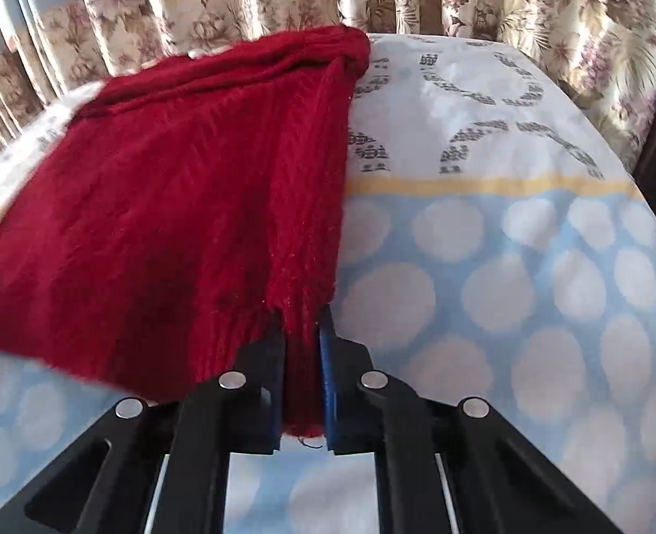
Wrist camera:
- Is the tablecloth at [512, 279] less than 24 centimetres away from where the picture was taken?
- Yes
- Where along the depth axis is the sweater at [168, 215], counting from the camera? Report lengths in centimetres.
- 19.7 centimetres
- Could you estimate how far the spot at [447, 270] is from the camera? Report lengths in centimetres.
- 17.4 centimetres
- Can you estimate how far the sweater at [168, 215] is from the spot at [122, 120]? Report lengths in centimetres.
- 22.8 centimetres
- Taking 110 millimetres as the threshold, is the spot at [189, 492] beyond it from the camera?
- No
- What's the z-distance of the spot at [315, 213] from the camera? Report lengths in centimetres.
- 17.2 centimetres
